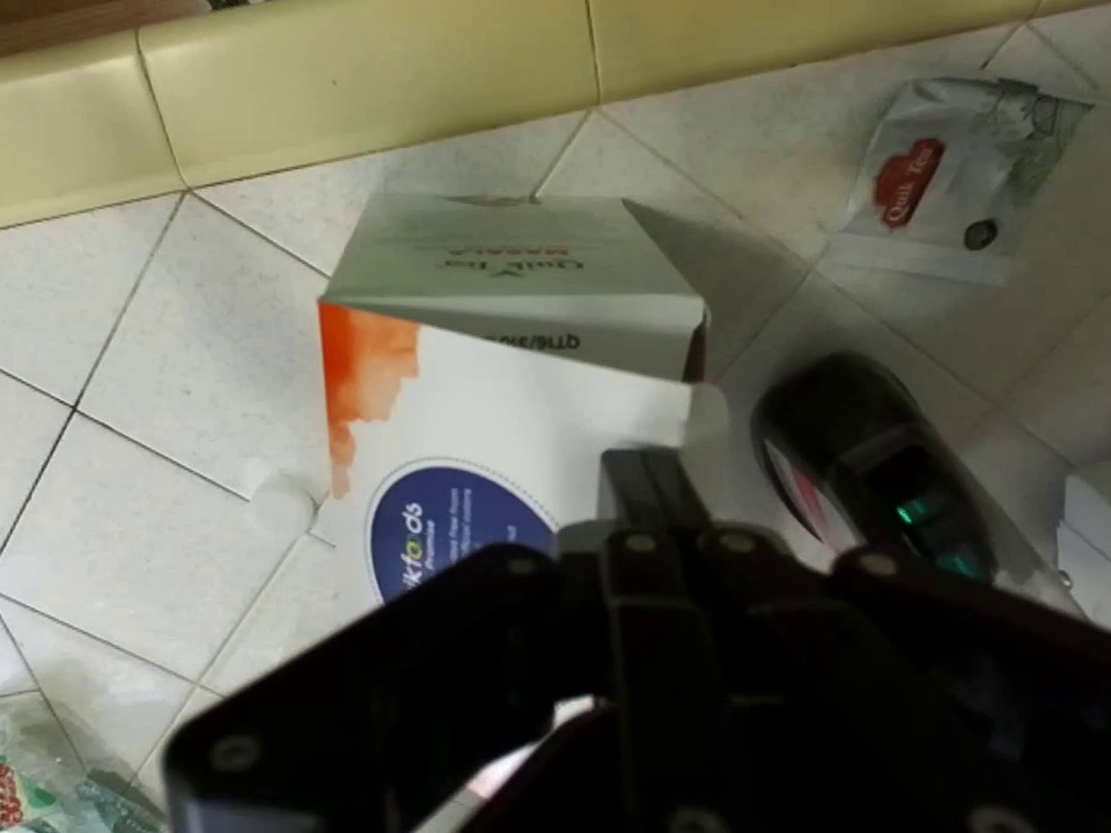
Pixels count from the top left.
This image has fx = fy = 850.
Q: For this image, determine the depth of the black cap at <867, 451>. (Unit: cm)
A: 29 centimetres.
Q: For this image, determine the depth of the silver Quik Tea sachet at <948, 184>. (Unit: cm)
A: 32 centimetres.
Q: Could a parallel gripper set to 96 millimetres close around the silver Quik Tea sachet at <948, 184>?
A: Yes.
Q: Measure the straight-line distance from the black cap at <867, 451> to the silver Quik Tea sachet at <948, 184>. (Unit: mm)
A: 111 millimetres.
